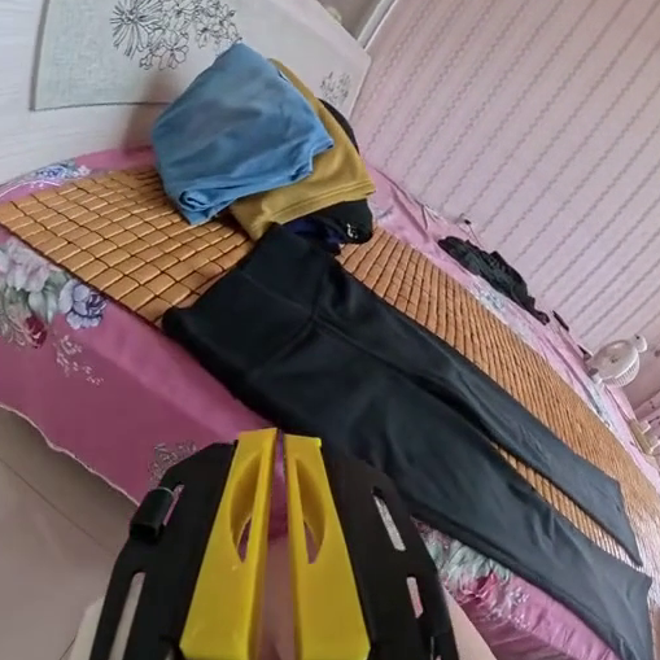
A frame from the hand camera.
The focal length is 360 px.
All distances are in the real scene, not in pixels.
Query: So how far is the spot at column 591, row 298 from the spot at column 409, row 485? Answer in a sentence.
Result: They're about 2607 mm apart.
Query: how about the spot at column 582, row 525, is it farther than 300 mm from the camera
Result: yes
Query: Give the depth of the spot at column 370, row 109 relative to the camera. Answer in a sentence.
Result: It's roughly 2273 mm from the lens.
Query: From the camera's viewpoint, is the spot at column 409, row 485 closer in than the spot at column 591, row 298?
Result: yes
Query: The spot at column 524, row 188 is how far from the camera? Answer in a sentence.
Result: The camera is 2178 mm from the spot at column 524, row 188.
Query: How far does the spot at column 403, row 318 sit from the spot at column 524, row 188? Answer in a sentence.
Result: It comes to 2037 mm.
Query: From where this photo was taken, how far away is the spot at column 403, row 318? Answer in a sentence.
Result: Its depth is about 741 mm.
